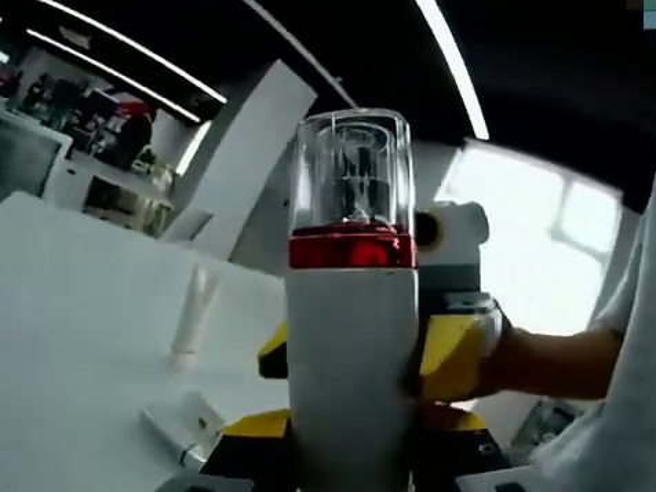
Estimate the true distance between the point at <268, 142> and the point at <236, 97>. Roughly 0.68 m
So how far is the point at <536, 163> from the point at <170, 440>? Roughly 3.06 m
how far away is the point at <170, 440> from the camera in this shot Roughly 0.24 m
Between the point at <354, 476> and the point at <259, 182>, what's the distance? Roughly 3.20 m
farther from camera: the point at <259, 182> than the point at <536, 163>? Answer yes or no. Yes
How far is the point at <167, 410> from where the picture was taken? Roughly 0.30 m
